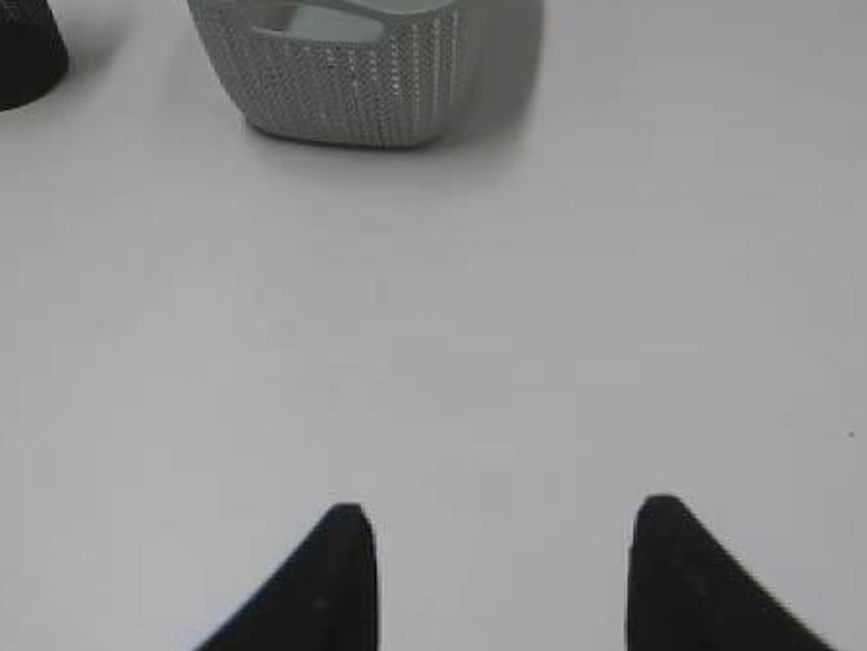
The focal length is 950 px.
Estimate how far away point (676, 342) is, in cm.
43.7
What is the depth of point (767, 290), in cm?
45.8
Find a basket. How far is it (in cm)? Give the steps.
Pixel: (340, 45)
Edge pixels: (205, 47), (479, 47)
Size in the image = 479 - 205 = 274 px
True size ~ 13.5 cm
Depth = focal length * true size / size in the image = 950 * 13.5 / 274 = 46.8 cm
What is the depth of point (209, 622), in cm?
35.0
